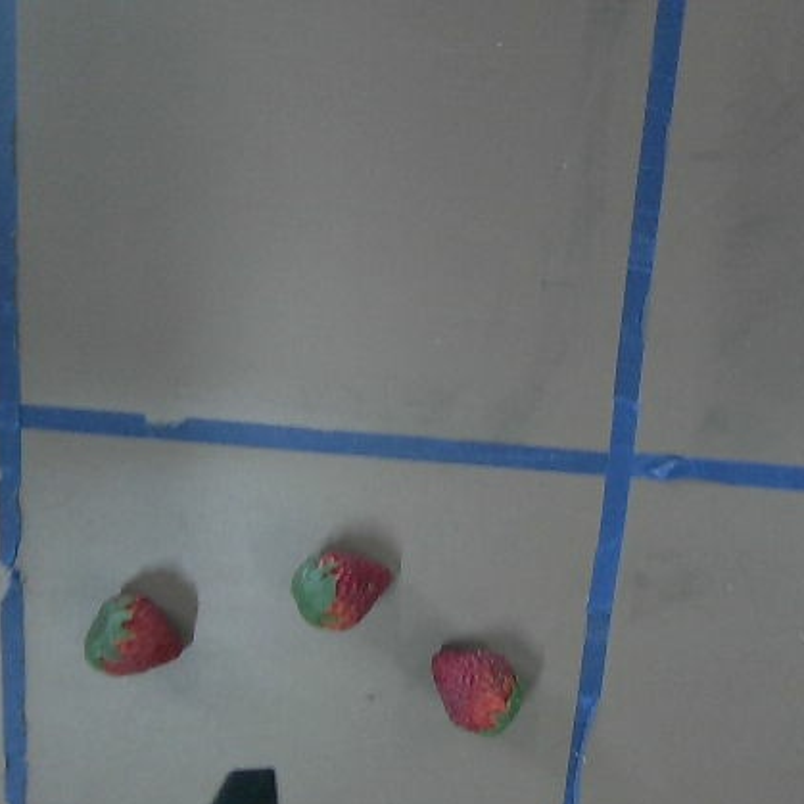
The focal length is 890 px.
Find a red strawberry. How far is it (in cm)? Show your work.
Position in the image: (334, 586)
Edges: (310, 620), (359, 556)
Size in the image = sqrt((359 - 310)^2 + (620 - 556)^2) = 81 px
Actual size: about 3.1 cm
Distance from the camera = focal length * actual size / size in the image = 890 * 3.1 / 81 = 34.1 cm
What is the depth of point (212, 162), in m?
0.330
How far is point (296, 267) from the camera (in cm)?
33.9
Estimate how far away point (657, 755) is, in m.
0.385
